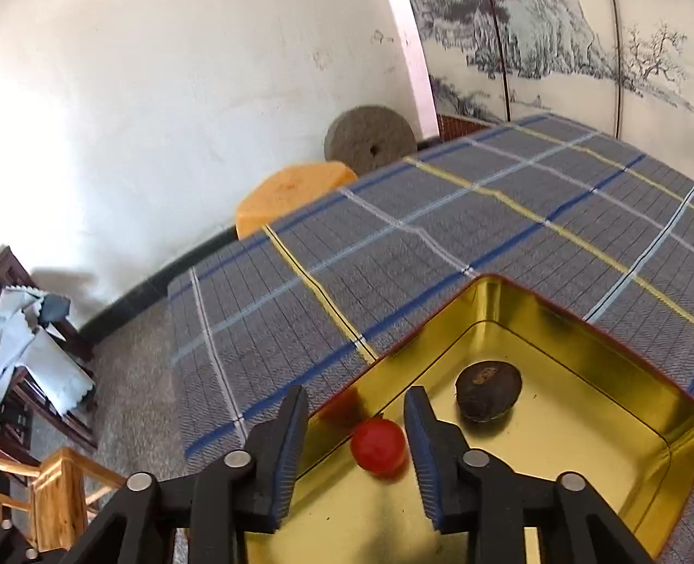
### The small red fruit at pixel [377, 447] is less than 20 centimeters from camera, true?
yes

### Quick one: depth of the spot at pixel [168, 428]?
about 100.5 centimeters

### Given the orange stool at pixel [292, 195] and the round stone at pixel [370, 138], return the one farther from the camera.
the round stone

